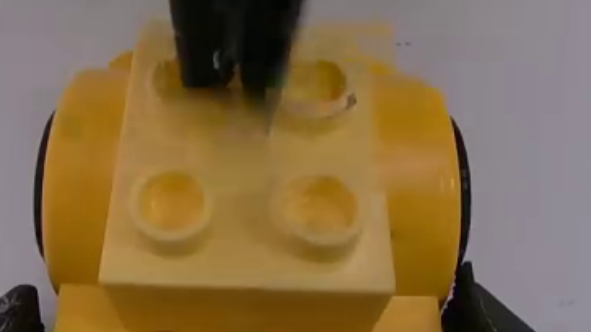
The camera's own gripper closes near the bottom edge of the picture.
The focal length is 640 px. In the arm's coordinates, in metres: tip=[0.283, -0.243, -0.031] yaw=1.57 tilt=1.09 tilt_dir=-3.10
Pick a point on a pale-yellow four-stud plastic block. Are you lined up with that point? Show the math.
Pale-yellow four-stud plastic block: pixel (246, 257)
Going straight down, the gripper lands at: (230, 324)
Error right in the image: about 0.005 m
Error up in the image: about -0.002 m
Image right, in the arm's axes = (cos(yaw), sin(yaw)) = (cos(1.57), sin(1.57)) = (0.001, 1.000)
Image up, in the arm's axes = (-sin(yaw), cos(yaw)) = (-1.000, 0.001)
Move = error right * image right + error up * image up = 0.005 * (0.001, 1.000) + (-0.002) * (-1.000, 0.001) = (0.002, 0.005) m
New position = tip + move = (0.283, -0.243) + (0.002, 0.005) = (0.285, -0.238) m
Length of the move = sqrt(0.002^2 + 0.005^2) = 0.005 m
Lined up (within 0.02 m)? 0.005 < 0.02, so yes
